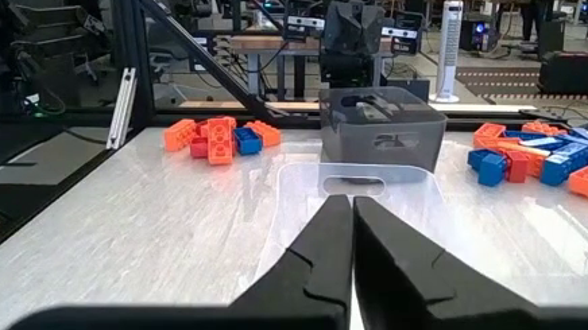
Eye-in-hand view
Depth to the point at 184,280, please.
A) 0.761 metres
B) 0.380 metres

B

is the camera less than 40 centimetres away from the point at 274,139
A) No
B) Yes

A

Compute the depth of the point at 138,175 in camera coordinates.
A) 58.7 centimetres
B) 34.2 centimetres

A

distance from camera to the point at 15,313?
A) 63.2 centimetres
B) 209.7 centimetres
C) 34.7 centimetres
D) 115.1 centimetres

C

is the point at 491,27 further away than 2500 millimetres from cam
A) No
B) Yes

B

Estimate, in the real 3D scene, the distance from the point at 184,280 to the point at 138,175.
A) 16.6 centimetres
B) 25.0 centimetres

B

